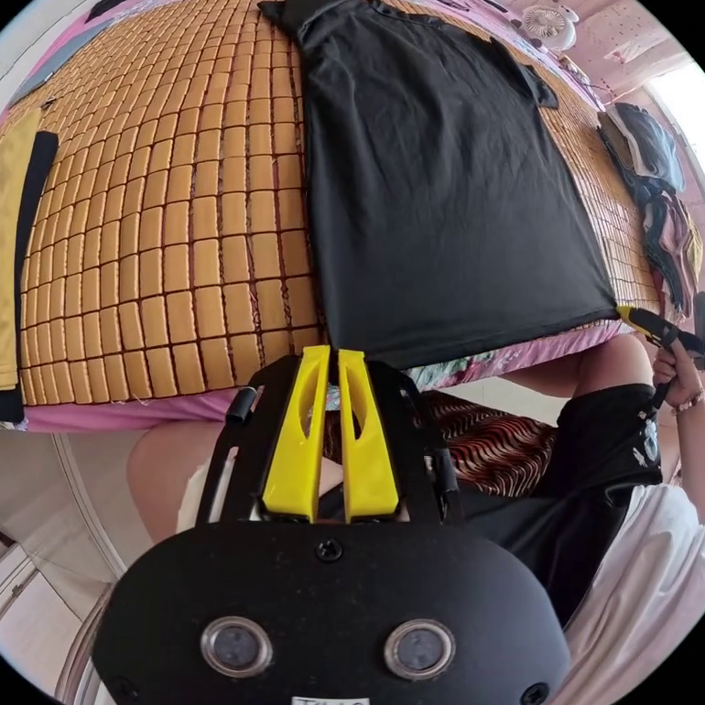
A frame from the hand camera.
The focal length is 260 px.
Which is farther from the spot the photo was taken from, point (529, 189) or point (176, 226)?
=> point (529, 189)
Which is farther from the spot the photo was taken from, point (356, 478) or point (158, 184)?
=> point (158, 184)
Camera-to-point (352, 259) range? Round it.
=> approximately 8in
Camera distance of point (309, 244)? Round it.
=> approximately 8in
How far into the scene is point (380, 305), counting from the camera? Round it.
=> approximately 8in
